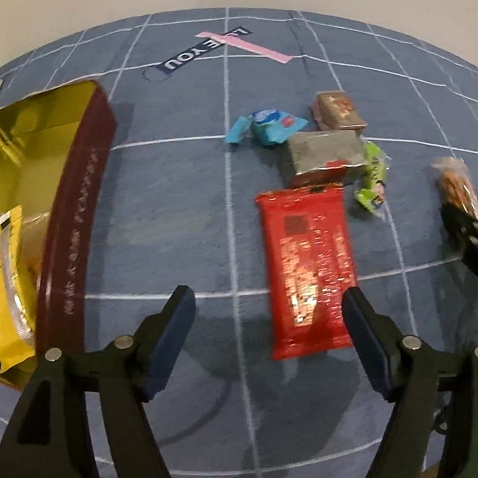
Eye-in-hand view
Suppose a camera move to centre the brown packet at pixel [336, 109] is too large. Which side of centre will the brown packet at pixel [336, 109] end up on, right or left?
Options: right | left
left
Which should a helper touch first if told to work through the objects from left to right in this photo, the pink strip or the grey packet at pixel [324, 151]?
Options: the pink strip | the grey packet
the pink strip
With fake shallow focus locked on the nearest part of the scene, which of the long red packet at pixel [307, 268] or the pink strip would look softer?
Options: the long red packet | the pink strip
the pink strip
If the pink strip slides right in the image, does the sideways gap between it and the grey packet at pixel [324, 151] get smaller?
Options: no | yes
yes
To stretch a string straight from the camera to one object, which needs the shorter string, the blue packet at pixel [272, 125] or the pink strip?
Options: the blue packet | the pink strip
the blue packet
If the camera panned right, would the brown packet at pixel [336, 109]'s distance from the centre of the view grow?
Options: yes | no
no
